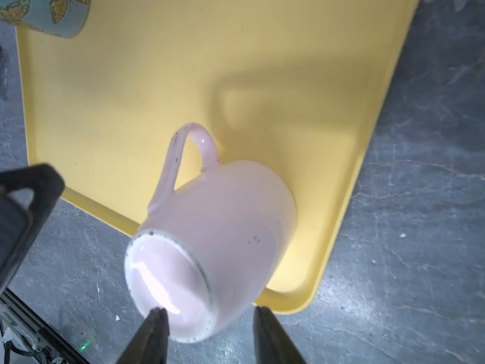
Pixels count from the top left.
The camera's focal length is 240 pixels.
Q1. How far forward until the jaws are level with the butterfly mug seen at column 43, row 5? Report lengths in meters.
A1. 0.185 meters forward.

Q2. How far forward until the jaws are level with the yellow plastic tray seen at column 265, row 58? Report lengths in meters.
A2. 0.117 meters forward.

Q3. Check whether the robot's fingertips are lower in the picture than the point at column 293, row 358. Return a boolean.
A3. False.

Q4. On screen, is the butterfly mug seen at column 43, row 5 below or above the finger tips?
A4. The butterfly mug seen at column 43, row 5 appears above the finger tips in the image.

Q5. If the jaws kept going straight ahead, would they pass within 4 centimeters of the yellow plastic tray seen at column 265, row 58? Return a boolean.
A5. false

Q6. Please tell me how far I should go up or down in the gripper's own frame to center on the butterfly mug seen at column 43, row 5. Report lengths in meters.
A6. It's 0.127 meters up in the gripper's frame.

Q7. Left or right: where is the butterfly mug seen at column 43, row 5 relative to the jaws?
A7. The butterfly mug seen at column 43, row 5? left.

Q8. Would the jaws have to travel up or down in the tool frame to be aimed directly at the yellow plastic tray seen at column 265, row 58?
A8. Move up.

